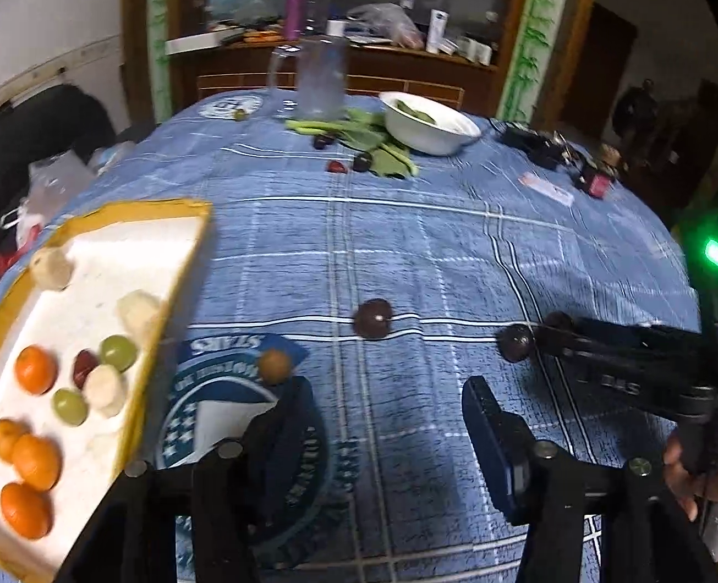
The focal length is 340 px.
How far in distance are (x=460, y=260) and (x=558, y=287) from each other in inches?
4.00

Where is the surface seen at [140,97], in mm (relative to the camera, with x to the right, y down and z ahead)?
(-1010, -870, 1103)

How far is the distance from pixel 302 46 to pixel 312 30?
31.81 inches

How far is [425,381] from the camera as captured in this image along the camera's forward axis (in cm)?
20.6

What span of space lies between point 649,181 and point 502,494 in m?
3.568

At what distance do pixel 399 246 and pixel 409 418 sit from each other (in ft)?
0.525

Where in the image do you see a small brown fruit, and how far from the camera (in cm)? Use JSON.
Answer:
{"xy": [275, 366], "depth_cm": 18.8}

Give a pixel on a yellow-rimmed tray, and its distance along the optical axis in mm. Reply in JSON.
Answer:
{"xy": [169, 309], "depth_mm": 178}

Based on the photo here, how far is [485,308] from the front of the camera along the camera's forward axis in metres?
0.255

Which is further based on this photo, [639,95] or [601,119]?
[601,119]

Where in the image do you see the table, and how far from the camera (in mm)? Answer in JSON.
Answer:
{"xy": [444, 232], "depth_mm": 316}

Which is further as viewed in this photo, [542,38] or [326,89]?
[542,38]

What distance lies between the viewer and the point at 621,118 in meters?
2.344

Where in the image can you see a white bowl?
(433, 125)

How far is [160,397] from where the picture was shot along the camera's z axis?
0.164 meters

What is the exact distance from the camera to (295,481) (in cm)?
15.8

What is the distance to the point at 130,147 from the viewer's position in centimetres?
78.6

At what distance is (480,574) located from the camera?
0.397 feet

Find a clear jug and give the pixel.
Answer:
[321, 81]

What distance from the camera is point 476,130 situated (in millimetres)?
435

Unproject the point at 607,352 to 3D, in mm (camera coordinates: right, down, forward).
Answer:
(133, 33, 143)

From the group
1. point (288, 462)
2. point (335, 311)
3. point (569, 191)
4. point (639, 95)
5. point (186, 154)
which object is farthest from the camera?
point (639, 95)
